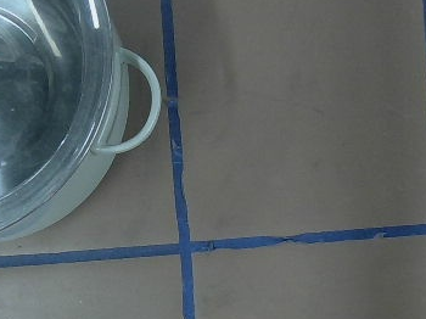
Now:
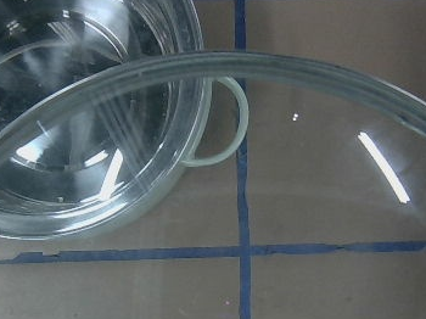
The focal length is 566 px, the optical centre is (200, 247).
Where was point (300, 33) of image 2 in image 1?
[230, 17]
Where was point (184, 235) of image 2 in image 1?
[120, 234]
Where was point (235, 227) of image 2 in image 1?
[174, 222]
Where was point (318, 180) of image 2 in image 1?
[258, 169]
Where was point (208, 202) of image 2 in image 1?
[144, 198]
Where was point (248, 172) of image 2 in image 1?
[185, 164]
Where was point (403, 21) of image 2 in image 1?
out of view
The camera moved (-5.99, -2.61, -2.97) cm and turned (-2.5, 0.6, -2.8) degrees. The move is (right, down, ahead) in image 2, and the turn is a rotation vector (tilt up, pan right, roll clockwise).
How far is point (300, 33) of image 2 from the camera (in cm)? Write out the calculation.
In image 1: (230, 17)
Lens distortion: small
With the camera's turn undone = (230, 17) rotated by (2.5, -0.6, 2.8) degrees = (237, -11)
Disparity in x = 237 - 300 = -63 px
Pixels from centre = 237 - 200 = 37 px
Depth = (focal length · move right - pixels from centre · move ahead) / disparity = (566 · (-5.99) - 37 · (-2.97)) / (-63) = (-3390.34 - (-109.89)) / (-63) = -3280.45 / (-63) = 52.1 cm
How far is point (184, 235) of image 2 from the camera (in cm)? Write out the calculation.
In image 1: (120, 234)
Lens distortion: small
With the camera's turn undone = (120, 234) rotated by (2.5, -0.6, 2.8) degrees = (115, 205)
Disparity in x = 115 - 184 = -69 px
Pixels from centre = 115 - 200 = -85 px
Depth = (focal length · move right - pixels from centre · move ahead) / disparity = (566 · (-5.99) - (-85) · (-2.97)) / (-69) = (-3390.34 - 252.45) / (-69) = -3642.79 / (-69) = 52.8 cm
